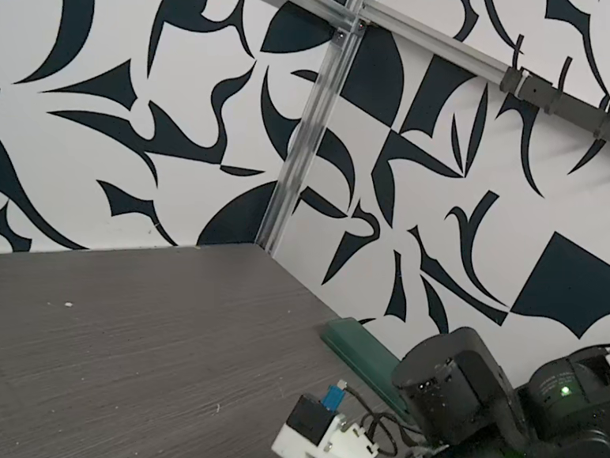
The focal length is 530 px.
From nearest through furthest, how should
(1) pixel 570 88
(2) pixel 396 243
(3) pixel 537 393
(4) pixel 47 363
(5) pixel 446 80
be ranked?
(3) pixel 537 393
(4) pixel 47 363
(1) pixel 570 88
(5) pixel 446 80
(2) pixel 396 243

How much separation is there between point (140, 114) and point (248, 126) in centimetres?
19.2

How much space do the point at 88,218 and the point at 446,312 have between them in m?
0.546

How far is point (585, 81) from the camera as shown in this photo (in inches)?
27.68

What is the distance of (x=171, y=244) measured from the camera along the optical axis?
0.915 meters

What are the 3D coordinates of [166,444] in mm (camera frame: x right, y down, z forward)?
(-127, 193, 526)

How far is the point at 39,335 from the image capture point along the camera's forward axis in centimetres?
60.2

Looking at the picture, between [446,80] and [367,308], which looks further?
[367,308]

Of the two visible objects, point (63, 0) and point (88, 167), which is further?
point (88, 167)

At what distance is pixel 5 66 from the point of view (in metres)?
0.647

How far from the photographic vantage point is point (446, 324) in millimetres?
841

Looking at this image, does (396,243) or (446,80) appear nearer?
(446,80)

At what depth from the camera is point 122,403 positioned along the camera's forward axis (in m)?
0.552

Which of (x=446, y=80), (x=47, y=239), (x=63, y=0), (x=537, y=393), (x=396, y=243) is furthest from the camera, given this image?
(x=396, y=243)

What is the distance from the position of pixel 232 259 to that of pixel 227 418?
0.376m

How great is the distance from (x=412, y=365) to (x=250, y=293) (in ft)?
1.680

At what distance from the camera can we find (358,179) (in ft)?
3.119

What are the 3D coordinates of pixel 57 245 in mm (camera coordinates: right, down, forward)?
(-323, 23, 781)

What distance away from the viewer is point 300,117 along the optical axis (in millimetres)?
991

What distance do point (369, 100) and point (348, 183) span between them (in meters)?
0.142

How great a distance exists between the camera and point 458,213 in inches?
32.57

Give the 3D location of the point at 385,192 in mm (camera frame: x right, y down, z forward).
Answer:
(149, -58, 915)

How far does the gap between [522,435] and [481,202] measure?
0.511 metres
